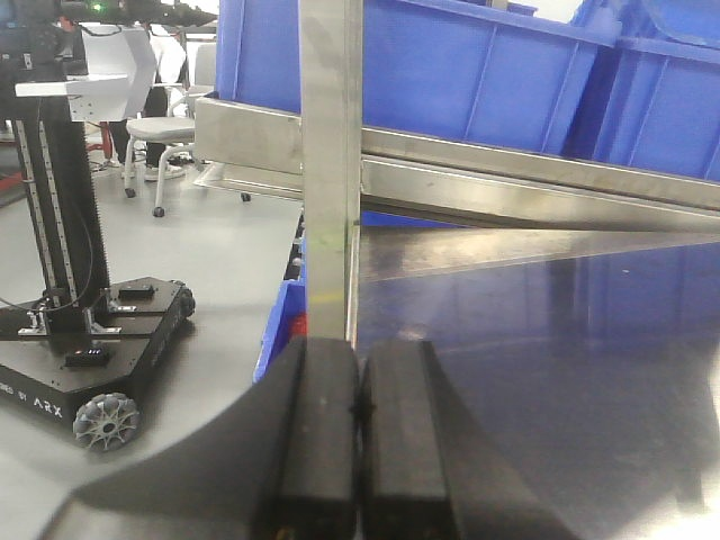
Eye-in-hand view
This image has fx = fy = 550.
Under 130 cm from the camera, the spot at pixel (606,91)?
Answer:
yes
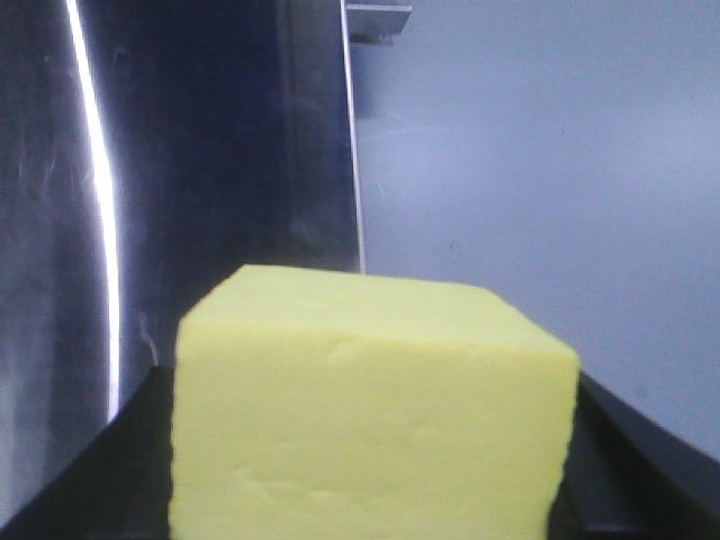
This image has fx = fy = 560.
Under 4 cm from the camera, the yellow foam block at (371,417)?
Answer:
no
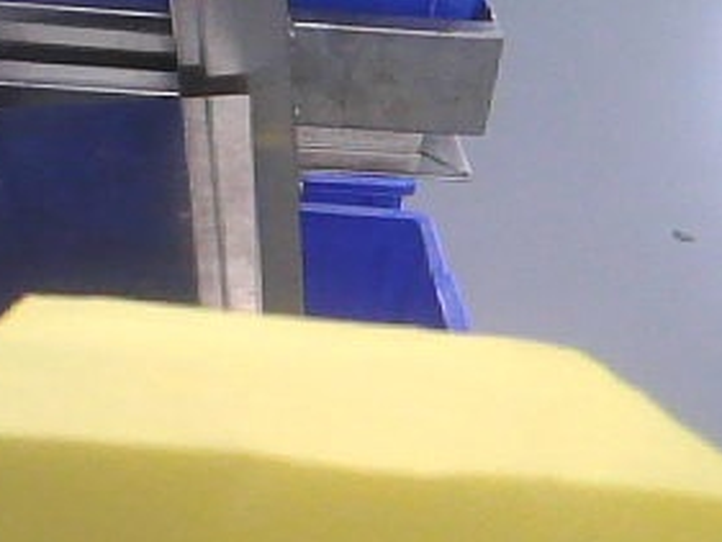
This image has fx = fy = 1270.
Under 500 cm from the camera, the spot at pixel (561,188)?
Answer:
yes
